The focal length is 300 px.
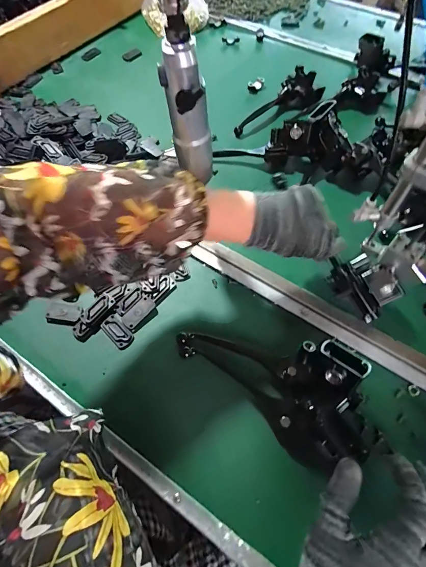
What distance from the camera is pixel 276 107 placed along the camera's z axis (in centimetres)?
60.9

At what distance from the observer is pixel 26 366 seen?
0.373 m

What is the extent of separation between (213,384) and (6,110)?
663 mm

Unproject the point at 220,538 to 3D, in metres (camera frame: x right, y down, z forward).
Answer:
(0.008, 0.256, 0.300)

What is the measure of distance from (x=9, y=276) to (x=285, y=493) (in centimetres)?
33.2

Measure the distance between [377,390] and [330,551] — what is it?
195 mm

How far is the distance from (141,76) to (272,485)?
0.817 metres

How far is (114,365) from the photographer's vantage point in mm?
385

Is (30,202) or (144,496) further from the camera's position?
(144,496)

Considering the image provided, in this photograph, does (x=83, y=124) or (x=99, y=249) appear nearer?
(x=99, y=249)

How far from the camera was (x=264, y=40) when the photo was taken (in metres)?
0.736

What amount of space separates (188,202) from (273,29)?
0.787 m

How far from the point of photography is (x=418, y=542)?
0.217m

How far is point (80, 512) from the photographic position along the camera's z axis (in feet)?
0.624

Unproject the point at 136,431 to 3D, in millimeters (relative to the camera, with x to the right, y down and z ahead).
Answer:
(-87, 169, 343)

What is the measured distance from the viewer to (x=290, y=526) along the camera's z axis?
30.1 cm

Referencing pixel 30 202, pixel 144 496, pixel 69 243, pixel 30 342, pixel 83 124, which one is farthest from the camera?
pixel 83 124

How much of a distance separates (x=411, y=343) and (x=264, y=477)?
25.1 centimetres

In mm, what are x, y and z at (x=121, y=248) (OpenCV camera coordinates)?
(-91, -34, 295)

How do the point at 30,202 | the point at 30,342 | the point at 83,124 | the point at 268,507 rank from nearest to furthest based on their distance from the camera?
1. the point at 30,202
2. the point at 268,507
3. the point at 30,342
4. the point at 83,124

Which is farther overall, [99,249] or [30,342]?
[30,342]

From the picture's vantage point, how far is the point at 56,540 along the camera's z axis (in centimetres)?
17.9

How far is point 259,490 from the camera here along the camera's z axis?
320mm
